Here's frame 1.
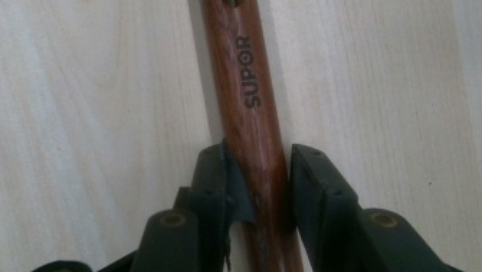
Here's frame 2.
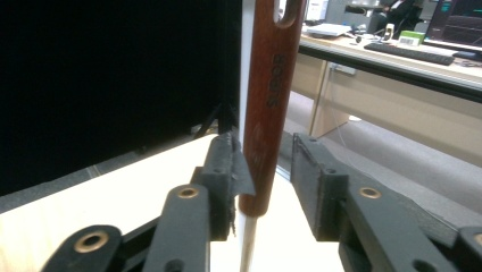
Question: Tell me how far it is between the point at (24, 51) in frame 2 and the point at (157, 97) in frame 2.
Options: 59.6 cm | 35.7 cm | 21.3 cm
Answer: 35.7 cm

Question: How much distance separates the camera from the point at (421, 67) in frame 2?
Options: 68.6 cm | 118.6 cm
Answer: 118.6 cm

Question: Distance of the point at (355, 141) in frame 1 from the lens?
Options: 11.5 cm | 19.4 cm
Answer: 11.5 cm

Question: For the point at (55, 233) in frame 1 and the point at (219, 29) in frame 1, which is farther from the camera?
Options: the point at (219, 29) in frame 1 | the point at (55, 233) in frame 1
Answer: the point at (55, 233) in frame 1

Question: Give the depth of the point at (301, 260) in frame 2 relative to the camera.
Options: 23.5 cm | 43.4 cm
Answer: 43.4 cm

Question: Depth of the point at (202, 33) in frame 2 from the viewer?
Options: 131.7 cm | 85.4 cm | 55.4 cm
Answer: 85.4 cm

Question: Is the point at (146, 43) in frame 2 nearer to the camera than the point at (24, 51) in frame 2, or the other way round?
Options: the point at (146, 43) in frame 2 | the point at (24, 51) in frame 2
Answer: the point at (24, 51) in frame 2

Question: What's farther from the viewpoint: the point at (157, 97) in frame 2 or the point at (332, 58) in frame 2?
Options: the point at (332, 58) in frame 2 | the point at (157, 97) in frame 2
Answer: the point at (332, 58) in frame 2

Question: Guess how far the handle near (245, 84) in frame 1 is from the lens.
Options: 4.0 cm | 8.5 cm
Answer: 8.5 cm

